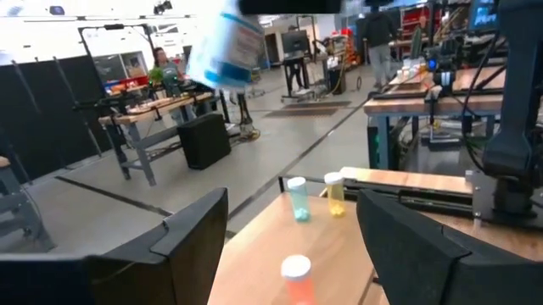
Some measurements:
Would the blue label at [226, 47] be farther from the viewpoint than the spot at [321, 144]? no
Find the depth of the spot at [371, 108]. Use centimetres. ~161.8 cm
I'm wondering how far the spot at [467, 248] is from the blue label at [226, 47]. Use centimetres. ~19.1 cm
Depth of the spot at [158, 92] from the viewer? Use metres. ~3.757 m
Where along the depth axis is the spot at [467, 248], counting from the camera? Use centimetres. ~6.2 cm
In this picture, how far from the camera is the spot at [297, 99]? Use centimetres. ~584.7 cm
